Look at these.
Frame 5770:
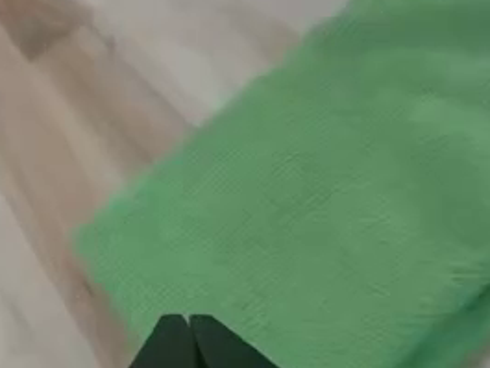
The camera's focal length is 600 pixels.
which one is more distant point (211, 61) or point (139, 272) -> point (211, 61)
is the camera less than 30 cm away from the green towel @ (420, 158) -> Yep
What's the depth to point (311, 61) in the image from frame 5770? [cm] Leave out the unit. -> 23.3
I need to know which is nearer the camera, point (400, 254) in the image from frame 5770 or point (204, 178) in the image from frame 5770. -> point (400, 254) in the image from frame 5770
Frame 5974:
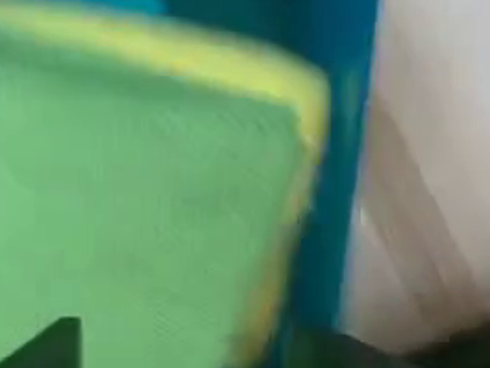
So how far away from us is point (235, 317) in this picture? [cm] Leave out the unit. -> 16.7
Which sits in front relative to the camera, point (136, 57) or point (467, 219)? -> point (136, 57)
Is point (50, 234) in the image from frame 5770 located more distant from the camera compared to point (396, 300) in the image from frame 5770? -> Yep
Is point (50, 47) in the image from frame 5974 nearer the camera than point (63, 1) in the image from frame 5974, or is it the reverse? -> point (50, 47) in the image from frame 5974
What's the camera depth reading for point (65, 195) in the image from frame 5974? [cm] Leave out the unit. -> 15.3
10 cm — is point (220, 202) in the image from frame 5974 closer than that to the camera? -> Nope
